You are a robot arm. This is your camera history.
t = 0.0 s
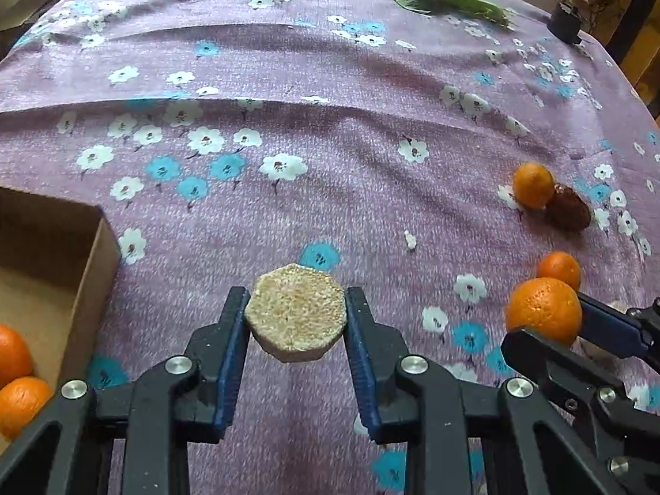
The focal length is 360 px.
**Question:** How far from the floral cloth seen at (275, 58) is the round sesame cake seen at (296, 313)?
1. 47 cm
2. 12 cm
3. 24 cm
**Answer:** 3.

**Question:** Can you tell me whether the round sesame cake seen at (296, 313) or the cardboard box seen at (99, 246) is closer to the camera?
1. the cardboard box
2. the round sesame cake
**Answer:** 2.

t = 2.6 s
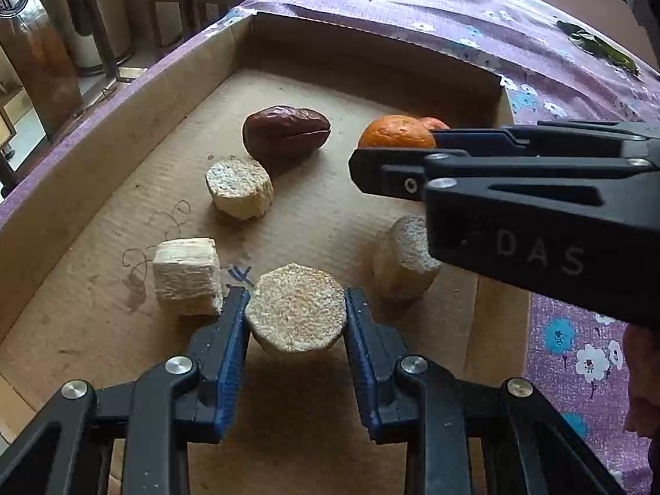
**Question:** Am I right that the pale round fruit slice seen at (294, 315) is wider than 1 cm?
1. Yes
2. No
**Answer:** 1.

